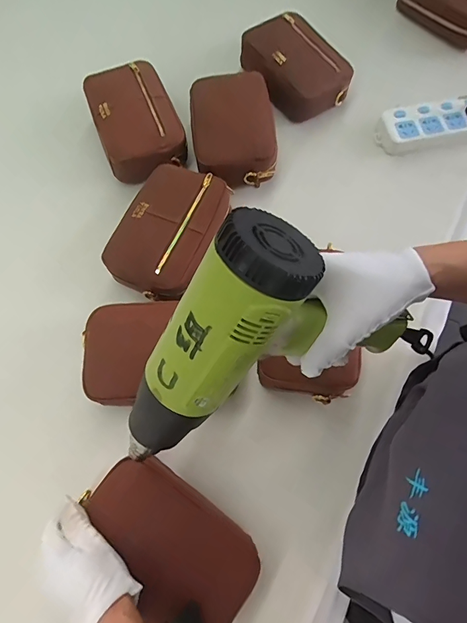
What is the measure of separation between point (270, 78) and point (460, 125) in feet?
1.027

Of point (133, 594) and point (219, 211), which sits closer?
point (133, 594)

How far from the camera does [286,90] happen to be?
24.44 inches

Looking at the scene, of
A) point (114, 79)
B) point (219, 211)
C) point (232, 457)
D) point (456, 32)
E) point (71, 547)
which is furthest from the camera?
point (456, 32)

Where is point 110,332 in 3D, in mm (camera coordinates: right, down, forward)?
(-154, 26, 492)

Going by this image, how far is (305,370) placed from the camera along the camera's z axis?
12.36 inches

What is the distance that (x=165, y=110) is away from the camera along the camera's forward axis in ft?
1.948

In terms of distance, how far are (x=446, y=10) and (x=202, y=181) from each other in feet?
1.723

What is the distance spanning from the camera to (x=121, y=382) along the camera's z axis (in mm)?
475

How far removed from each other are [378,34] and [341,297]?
76.7cm

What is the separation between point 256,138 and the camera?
1.859ft

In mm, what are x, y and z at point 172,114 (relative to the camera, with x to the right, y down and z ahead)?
(-92, -298, 594)

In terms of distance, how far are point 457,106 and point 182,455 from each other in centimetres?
68.0

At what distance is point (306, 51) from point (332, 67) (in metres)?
0.050

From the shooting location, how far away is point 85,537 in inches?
15.19

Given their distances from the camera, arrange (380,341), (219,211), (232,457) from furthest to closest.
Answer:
(219,211) → (232,457) → (380,341)

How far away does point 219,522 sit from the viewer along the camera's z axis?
0.429 m

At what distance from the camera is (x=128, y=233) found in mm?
531

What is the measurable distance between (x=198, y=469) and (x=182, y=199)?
0.354 metres

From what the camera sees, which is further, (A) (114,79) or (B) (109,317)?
(A) (114,79)

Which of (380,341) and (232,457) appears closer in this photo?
(380,341)

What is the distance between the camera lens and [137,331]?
492 mm

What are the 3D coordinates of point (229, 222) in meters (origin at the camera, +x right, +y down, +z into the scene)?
(-0.002, -0.052, 0.230)
